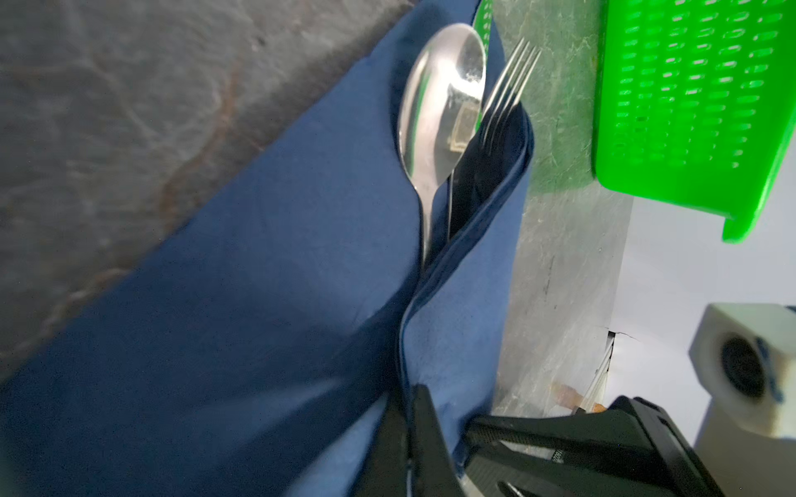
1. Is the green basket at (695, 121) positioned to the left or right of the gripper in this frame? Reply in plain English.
It's right for the green basket at (695, 121).
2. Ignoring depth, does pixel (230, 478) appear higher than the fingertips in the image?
No.
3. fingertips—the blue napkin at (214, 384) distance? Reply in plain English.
The gap is 0.056 metres.
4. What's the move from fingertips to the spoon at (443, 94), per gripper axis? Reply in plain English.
You'd move 0.013 metres right, 0.088 metres up and 0.032 metres forward.
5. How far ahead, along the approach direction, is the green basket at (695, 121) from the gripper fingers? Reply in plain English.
0.133 metres ahead.
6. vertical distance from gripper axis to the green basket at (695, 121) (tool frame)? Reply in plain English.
0.073 metres up relative to the gripper axis.
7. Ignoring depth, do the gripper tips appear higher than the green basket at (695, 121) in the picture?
No.
